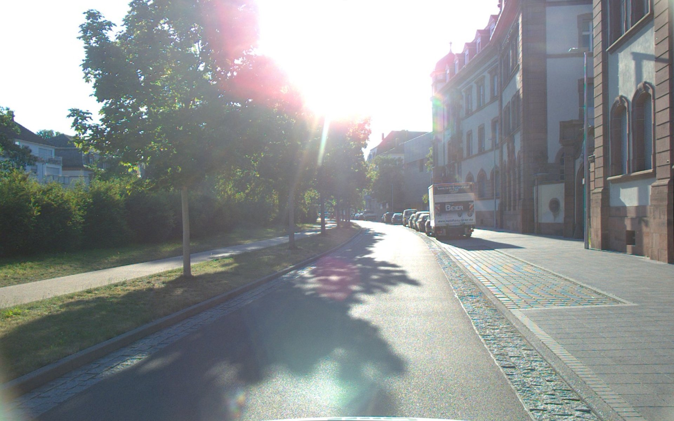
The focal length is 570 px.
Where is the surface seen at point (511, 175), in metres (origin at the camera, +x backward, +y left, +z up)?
(-42.08, -12.54, 2.21)

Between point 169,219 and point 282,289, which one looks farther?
point 169,219

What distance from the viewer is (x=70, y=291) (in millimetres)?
10739

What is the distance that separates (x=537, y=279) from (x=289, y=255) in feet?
32.7

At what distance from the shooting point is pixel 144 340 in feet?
23.7

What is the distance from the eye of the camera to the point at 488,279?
42.2 feet

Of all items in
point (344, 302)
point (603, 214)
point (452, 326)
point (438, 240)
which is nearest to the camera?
point (452, 326)

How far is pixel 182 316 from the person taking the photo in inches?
333

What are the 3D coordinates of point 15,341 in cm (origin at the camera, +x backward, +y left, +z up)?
(-672, 388, -152)

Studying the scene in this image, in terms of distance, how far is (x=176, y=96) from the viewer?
13.7 meters

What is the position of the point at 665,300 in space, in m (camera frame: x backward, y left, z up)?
(-8.91, -5.07, -1.40)

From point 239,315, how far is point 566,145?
26.4 metres

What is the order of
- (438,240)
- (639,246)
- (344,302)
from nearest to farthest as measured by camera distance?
(344,302) → (639,246) → (438,240)

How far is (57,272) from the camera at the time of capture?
46.8 feet

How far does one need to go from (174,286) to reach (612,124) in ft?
52.2

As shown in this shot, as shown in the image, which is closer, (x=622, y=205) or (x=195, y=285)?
(x=195, y=285)

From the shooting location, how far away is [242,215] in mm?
42675

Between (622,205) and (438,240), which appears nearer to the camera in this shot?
(622,205)

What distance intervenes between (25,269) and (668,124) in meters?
17.1

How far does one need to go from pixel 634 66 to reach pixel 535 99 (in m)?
18.5

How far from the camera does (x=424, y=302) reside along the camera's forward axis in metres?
9.66

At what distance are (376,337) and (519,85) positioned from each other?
35.1 metres

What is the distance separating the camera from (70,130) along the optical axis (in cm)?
1117
